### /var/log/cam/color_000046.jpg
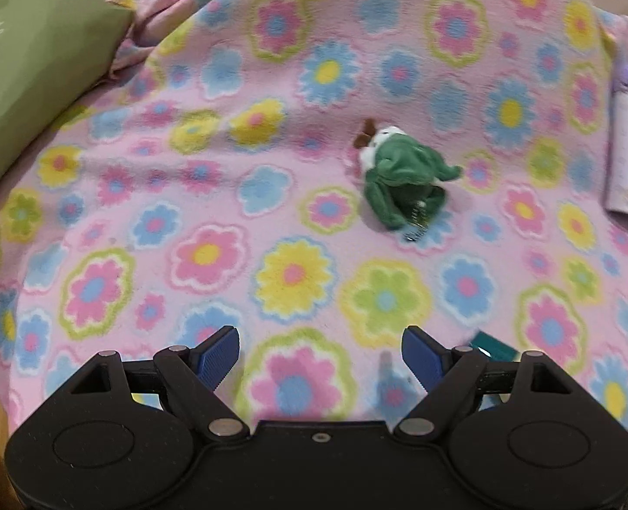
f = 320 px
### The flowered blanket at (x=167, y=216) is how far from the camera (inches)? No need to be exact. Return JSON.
{"estimate_in": 10}

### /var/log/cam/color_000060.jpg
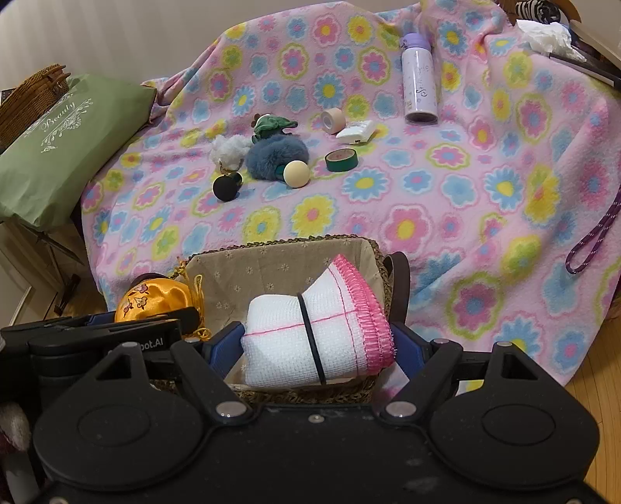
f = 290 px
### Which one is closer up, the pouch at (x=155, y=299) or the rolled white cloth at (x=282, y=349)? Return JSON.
{"estimate": "rolled white cloth"}

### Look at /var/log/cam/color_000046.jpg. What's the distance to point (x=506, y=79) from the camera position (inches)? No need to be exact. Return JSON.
{"estimate_in": 10}

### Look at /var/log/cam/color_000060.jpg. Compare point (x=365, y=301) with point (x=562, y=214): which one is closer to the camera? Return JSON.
{"estimate": "point (x=365, y=301)"}

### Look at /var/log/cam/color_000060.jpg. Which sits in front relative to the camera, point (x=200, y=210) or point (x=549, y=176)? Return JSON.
{"estimate": "point (x=549, y=176)"}

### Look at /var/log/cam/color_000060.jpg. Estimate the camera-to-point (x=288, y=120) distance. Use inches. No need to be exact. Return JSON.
{"estimate_in": 22}

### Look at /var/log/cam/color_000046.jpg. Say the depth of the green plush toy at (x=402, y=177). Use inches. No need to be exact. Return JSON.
{"estimate_in": 9}

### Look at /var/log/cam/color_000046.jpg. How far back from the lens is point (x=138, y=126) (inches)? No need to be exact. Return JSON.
{"estimate_in": 11}

